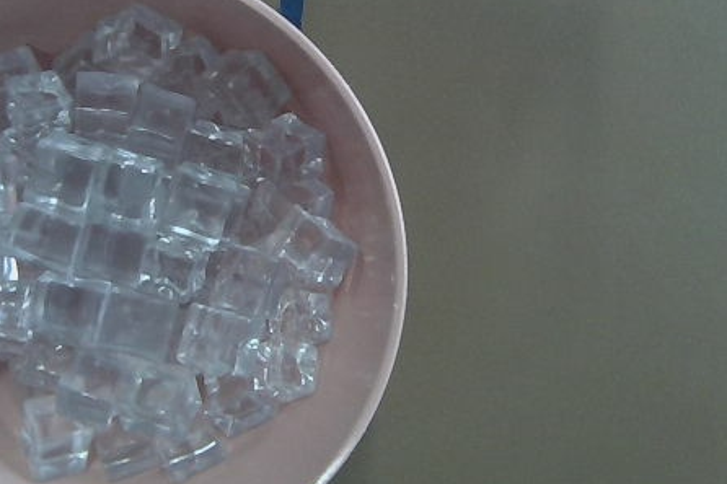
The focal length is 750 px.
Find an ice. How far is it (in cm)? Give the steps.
Pixel: (56, 440)
Endpoints: (22, 437), (92, 437)
Size in pixels = 92 - 22 = 70 px
True size: about 2.6 cm
Distance = focal length * true size / size in pixels = 750 * 2.6 / 70 = 27.9 cm
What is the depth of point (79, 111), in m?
0.272
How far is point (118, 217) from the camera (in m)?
0.268
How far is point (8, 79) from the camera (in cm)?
27.4
